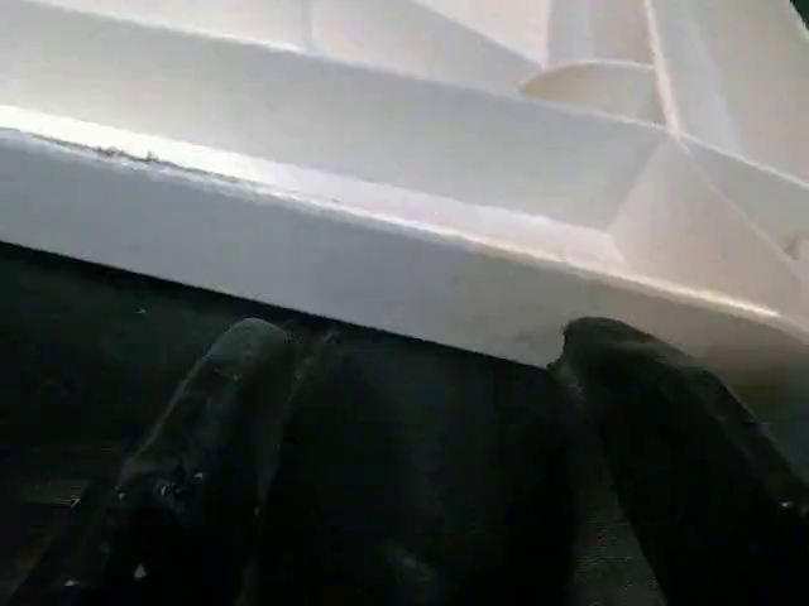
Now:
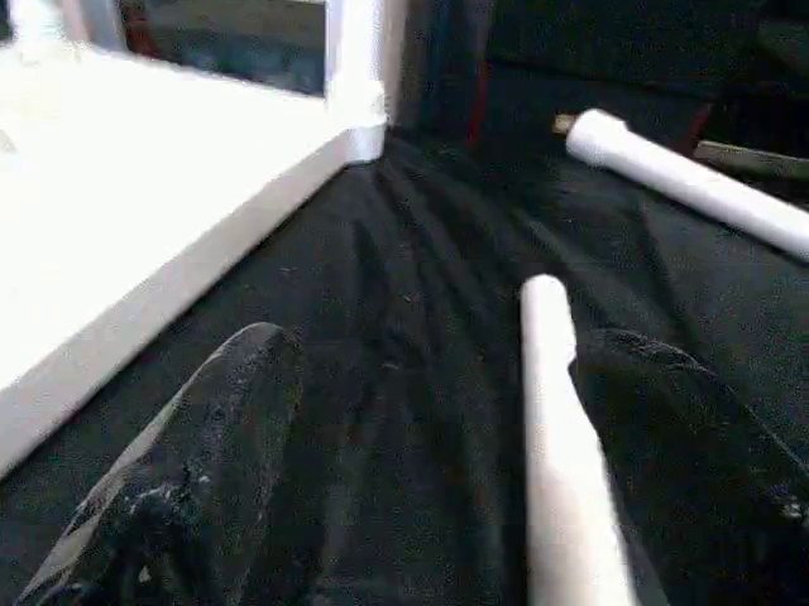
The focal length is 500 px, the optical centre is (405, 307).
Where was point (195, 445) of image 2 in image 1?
on the gripper
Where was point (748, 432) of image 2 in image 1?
on the gripper
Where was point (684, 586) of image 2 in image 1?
on the gripper
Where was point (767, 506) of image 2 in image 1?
on the gripper
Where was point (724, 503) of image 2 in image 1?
on the gripper
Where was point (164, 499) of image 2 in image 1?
on the gripper
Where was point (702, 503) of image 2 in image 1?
on the gripper
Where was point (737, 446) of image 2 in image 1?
on the gripper
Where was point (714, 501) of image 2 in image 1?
on the gripper
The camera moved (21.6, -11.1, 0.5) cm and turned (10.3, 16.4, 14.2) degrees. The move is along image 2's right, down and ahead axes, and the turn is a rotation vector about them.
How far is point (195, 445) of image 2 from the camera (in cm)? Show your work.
In image 1: it moves with the camera, so can't triangulate
Depth ≈ 6.6 cm
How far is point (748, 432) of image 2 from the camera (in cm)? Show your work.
In image 1: it moves with the camera, so can't triangulate
Depth ≈ 7.0 cm
